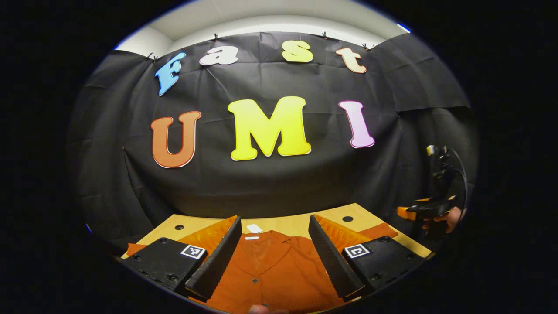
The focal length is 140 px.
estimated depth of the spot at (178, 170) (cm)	52.9
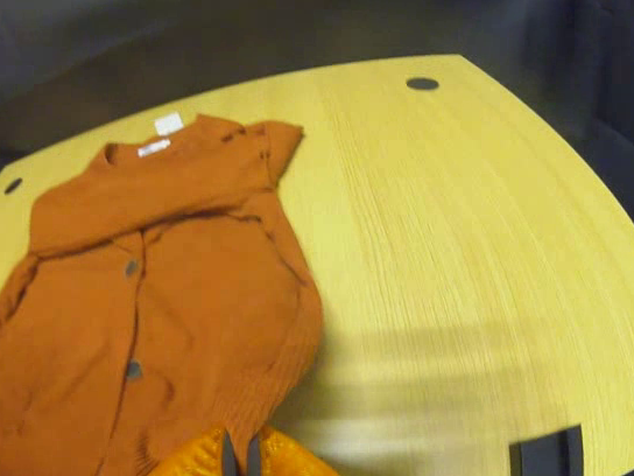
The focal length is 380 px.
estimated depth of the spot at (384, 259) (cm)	34.9
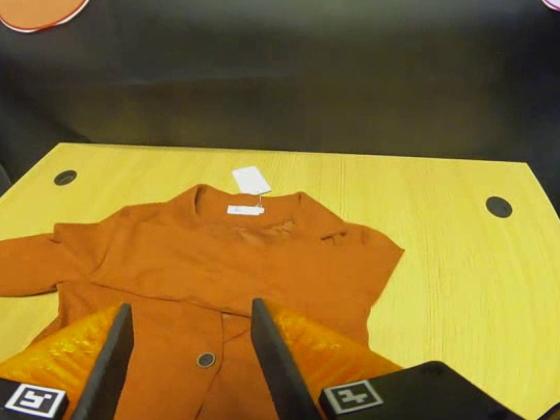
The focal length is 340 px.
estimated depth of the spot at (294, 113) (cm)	58.1
